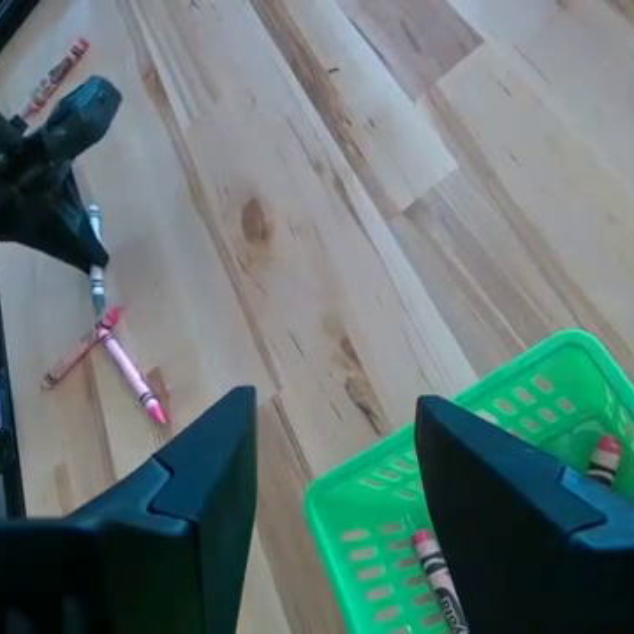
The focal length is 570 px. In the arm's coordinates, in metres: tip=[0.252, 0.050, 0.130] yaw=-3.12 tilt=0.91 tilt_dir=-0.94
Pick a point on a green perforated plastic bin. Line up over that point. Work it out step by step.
Green perforated plastic bin: pixel (569, 439)
Going straight down, the gripper lands at: (549, 469)
Offset right in the image ≈ 0.009 m
Offset up in the image ≈ 0.010 m
Image right, in the arm's axes = (cos(yaw), sin(yaw)) = (cos(-3.12), sin(-3.12)) = (-1.000, -0.022)
Image up, in the arm's axes = (-sin(yaw), cos(yaw)) = (0.022, -1.000)
Move = offset right * image right + offset up * image up = 0.009 * (-1.000, -0.022) + 0.010 * (0.022, -1.000) = (-0.009, -0.010) m
Goal = tip + move = (0.252, 0.050) + (-0.009, -0.010) = (0.243, 0.040) m
Distance to move = sqrt((-0.009)^2 + (-0.010)^2) = 0.013 m
Lined up already (within 0.02 m)? 0.013 < 0.02, so yes
